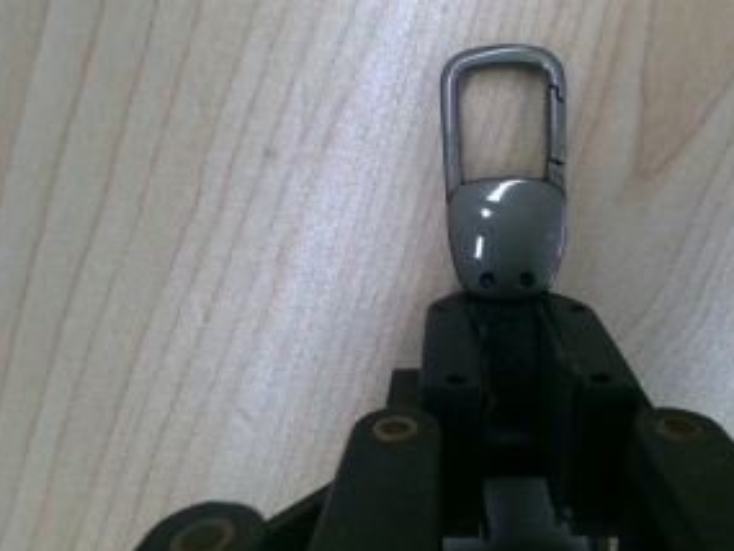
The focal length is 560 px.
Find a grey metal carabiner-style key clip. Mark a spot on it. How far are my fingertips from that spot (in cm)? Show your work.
Where the fingertips would meet: pixel (496, 346), depth ≈ 11.4 cm
Grey metal carabiner-style key clip: pixel (506, 212), depth ≈ 8.2 cm
Ahead = object depth − fingertip depth = 8.2 − 11.4 = -3.2 cm
Right of the fingertips ≈ -0.1 cm
Down from the fingertips ≈ -2.2 cm
Distance = √(ahead² + right² + down²) = √((-3.2)² + (-0.1)² + (-2.2)²) = 3.9 cm
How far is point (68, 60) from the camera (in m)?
0.10
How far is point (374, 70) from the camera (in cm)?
9.9
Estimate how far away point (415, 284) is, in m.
0.11
